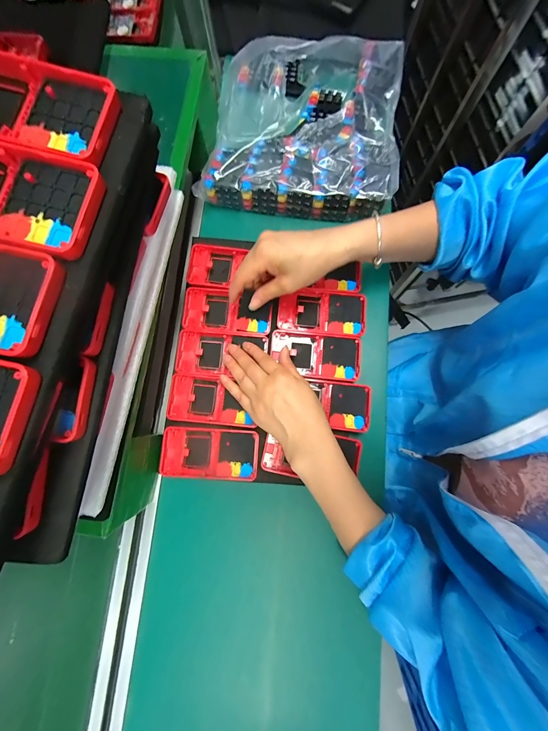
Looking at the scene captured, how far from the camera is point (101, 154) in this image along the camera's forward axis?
0.19 meters

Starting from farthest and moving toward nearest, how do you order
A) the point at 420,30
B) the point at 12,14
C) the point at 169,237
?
the point at 420,30
the point at 12,14
the point at 169,237

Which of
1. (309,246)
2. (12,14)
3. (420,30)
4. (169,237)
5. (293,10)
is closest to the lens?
(169,237)

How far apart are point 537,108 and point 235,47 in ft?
1.61

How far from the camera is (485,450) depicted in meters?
0.25

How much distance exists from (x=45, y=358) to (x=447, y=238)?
16.28 inches

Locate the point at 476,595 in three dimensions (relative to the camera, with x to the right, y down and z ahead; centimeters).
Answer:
(16.8, 19.2, 23.7)

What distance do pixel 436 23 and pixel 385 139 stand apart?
44.6 cm

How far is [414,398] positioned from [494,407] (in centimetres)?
15.5

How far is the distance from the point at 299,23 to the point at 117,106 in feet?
1.83

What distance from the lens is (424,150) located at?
705 millimetres

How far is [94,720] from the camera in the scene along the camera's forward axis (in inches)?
13.04

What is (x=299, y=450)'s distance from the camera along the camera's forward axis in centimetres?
31.5

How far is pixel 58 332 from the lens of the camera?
0.571 ft

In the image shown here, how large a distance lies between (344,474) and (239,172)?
44.4cm

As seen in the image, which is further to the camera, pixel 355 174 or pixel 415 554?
pixel 355 174

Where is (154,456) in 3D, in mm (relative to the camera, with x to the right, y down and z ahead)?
(-154, 117, 368)

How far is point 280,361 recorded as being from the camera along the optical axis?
363 mm

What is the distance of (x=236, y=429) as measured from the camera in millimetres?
372

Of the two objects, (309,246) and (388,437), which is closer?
(309,246)

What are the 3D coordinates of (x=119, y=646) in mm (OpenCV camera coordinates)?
(-190, 346, 350)

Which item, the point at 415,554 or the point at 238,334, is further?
the point at 238,334

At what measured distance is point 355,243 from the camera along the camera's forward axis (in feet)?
1.08
